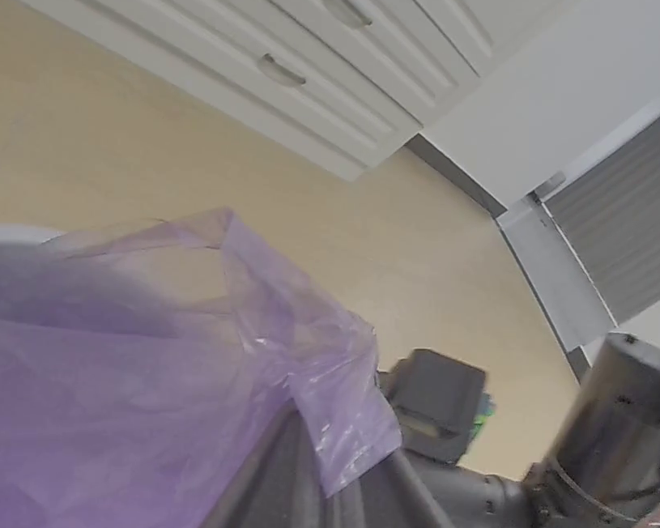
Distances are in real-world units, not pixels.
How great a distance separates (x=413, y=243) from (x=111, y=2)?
1017 mm

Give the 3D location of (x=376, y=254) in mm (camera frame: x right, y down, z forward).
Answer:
(114, -22, 1038)

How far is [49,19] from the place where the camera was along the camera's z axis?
569 mm

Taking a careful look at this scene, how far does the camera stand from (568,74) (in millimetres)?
1674

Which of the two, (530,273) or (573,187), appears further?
(573,187)

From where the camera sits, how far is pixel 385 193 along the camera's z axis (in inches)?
51.84

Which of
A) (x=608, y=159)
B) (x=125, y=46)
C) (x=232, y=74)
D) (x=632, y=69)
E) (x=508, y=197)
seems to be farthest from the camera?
(x=608, y=159)

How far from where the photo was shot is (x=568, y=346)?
85.21 inches

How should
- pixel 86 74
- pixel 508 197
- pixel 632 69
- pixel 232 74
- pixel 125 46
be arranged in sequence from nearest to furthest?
pixel 86 74 < pixel 125 46 < pixel 232 74 < pixel 632 69 < pixel 508 197

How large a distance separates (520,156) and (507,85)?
564 millimetres

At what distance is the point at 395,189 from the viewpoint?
142.4cm

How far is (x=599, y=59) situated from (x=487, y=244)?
1063 mm

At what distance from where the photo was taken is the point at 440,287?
48.93 inches

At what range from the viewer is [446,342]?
1076 millimetres

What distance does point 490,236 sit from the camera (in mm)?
2167

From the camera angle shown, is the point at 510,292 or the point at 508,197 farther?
the point at 508,197

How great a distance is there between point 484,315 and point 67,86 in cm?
135.5

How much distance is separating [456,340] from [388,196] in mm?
498

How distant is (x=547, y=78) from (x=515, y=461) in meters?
1.588

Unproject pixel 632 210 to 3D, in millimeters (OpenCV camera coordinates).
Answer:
(4725, -658, 5670)

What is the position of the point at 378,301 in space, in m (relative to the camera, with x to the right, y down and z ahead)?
(0.105, 0.083, 0.921)

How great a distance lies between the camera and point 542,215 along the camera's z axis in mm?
5960

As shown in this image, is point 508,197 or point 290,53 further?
point 508,197
